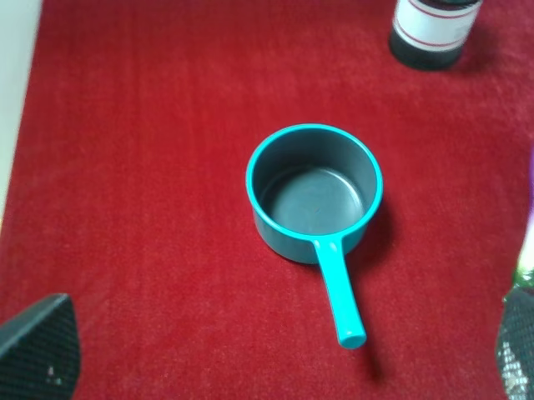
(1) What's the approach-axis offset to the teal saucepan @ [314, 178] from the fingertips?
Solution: 35.4 cm
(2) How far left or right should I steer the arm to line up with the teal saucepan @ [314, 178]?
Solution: Right by 4.0 cm
